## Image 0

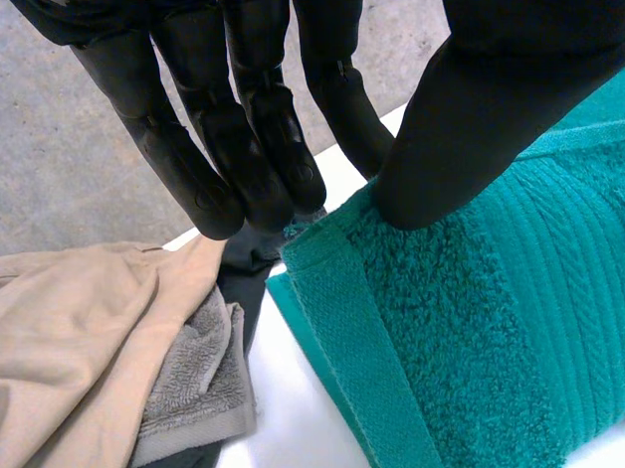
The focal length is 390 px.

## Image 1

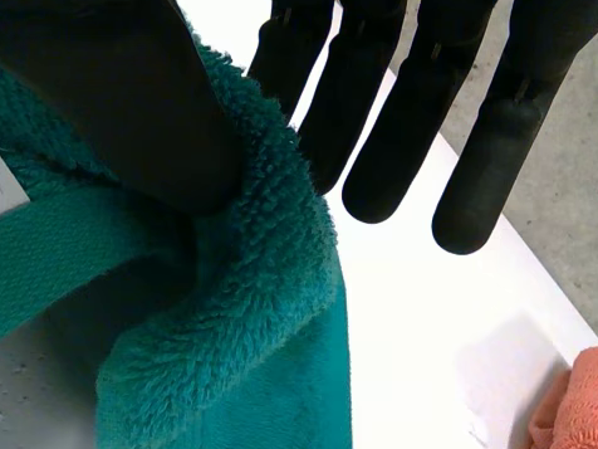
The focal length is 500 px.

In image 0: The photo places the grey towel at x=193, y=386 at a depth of 10.0 inches.
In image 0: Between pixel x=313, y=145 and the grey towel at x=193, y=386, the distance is 19.5 inches.
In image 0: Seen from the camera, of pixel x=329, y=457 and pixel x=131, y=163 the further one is pixel x=131, y=163.
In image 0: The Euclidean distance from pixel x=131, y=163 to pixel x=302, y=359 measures 17.7 inches.
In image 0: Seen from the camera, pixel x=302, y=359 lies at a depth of 11.2 inches.
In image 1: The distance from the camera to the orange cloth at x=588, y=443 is 9.2 inches.
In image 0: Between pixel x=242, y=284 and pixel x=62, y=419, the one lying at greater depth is pixel x=242, y=284.
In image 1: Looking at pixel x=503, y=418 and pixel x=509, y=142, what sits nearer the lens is pixel x=509, y=142.
